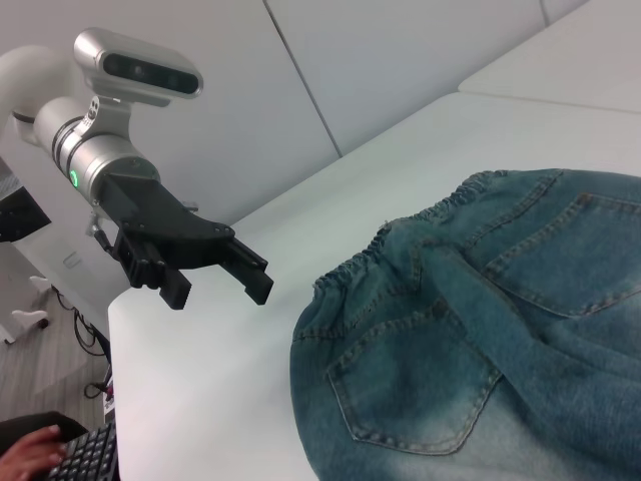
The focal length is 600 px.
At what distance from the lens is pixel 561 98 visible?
0.729 metres

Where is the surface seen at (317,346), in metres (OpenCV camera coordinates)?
(-0.008, 0.088, 0.514)

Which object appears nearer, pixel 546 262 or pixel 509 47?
pixel 546 262

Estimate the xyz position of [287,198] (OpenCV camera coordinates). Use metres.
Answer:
(-0.057, -0.063, 0.872)

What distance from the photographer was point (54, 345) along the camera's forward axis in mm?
3137

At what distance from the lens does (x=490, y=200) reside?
583 millimetres

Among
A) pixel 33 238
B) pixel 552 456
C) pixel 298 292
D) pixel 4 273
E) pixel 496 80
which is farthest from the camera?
pixel 4 273

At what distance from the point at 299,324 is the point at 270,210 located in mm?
339

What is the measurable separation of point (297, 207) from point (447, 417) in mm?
471

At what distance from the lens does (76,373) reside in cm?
273.9

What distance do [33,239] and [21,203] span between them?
21.0cm

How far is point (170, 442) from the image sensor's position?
0.514 m

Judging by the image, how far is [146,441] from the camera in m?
0.531

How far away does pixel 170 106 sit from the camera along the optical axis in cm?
80.2

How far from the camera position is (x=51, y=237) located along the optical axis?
1.867 metres

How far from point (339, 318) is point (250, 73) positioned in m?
0.424

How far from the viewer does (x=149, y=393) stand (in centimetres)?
59.7

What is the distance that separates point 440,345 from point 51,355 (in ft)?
9.920

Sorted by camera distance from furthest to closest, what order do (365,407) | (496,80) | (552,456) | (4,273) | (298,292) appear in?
1. (4,273)
2. (496,80)
3. (298,292)
4. (365,407)
5. (552,456)

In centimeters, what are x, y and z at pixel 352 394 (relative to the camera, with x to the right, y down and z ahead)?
(1.8, 11.3, 45.1)

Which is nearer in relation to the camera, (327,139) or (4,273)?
(327,139)

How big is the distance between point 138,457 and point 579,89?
618 mm

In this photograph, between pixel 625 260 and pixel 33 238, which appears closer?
pixel 625 260
